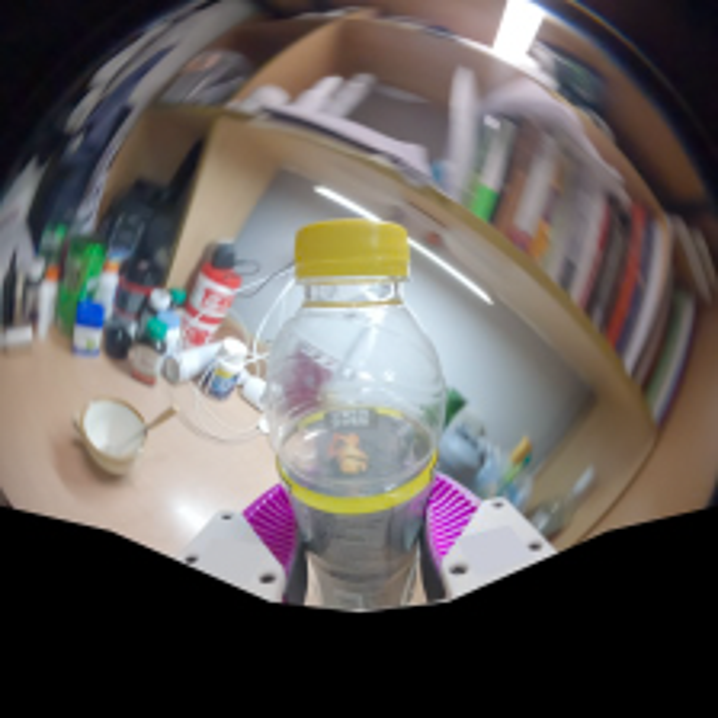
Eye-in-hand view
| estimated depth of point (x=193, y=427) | 39 cm |
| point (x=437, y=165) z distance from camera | 33 cm |
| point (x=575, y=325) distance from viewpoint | 29 cm |
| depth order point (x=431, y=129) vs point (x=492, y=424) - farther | Point (x=492, y=424) |
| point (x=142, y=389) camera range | 36 cm |
